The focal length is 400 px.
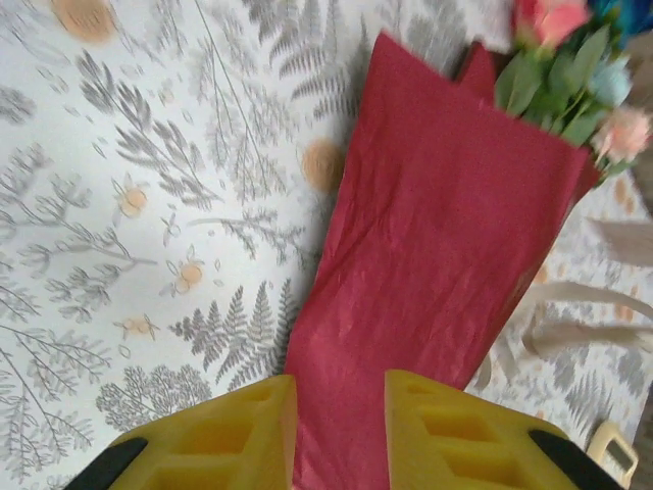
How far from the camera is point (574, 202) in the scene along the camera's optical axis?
0.465 m

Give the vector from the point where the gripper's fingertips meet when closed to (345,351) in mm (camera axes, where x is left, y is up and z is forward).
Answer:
(-10, -48, 216)

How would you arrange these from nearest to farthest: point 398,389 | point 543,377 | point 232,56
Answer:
point 398,389, point 232,56, point 543,377

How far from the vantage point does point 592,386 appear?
1.909 feet

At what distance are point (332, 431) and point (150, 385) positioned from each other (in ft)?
0.454

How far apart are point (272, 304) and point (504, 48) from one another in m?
0.373

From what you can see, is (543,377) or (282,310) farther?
(543,377)

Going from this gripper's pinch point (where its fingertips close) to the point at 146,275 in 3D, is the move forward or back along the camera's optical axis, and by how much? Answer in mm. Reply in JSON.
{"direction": "forward", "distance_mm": 153}

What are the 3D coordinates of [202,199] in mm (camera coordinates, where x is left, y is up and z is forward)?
(85, 31, 263)

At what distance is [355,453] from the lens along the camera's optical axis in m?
0.315

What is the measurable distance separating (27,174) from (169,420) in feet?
0.679

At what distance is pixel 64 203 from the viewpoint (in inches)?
8.73

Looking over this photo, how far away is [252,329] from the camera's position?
0.287m

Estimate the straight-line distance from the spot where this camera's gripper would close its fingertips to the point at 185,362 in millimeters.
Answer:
199

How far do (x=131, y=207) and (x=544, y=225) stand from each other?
1.214 feet

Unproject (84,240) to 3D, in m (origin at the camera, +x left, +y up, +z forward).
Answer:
(0.142, 0.003, 0.228)

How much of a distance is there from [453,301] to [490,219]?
83 mm

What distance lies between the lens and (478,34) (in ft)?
1.327

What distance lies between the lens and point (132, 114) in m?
0.238

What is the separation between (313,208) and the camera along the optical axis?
1.017 ft

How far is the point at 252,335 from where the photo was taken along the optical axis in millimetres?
287

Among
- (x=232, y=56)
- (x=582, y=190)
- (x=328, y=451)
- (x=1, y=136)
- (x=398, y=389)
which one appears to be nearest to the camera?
(x=398, y=389)

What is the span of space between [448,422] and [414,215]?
273 millimetres

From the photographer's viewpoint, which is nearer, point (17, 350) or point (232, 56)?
point (17, 350)

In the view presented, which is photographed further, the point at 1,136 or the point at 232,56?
the point at 232,56

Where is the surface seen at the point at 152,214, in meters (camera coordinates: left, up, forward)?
(0.111, 0.019, 0.247)

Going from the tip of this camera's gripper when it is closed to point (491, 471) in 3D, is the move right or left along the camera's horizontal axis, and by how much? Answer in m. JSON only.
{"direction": "right", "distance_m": 0.023}
